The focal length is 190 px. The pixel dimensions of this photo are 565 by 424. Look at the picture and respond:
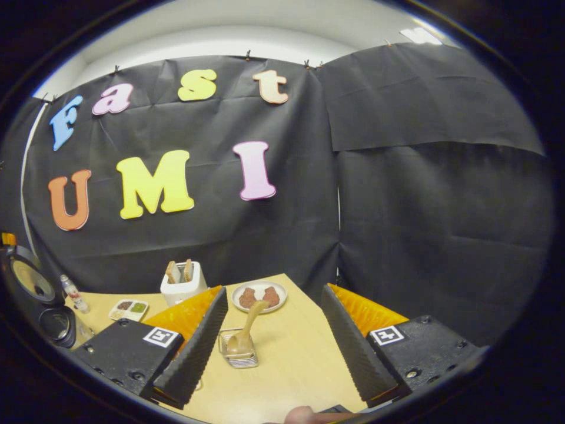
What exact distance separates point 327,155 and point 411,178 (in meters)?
0.488

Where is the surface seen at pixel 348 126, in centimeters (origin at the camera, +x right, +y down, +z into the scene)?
(38.4, -54.9, 93.3)

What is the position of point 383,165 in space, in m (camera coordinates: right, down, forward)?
(0.500, -0.259, 0.813)

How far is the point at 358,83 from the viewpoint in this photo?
81.4cm

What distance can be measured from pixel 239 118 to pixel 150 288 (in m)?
1.046

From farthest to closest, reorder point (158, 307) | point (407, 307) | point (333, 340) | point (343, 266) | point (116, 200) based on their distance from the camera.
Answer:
point (343, 266) > point (407, 307) > point (116, 200) > point (158, 307) > point (333, 340)

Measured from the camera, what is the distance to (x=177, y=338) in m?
0.057

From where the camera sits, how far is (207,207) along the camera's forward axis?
0.790m

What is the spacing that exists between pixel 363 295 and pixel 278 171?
2.990 ft

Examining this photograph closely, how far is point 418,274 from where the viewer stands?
26.51 inches

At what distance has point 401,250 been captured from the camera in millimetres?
755

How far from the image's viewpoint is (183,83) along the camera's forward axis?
68.2cm

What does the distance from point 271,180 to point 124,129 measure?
0.811 metres

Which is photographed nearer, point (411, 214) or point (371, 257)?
point (411, 214)

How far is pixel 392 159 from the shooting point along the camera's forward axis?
0.771 meters

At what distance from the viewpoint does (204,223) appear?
78.2 centimetres

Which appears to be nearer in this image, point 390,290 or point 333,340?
point 333,340

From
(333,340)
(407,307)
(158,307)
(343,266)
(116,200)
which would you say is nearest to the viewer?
(333,340)

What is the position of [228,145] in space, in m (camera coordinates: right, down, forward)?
(-0.256, -0.362, 0.829)

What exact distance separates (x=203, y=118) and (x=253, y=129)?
0.267 metres

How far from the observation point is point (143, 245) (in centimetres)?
65.8

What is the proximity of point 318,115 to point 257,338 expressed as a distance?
1242 mm
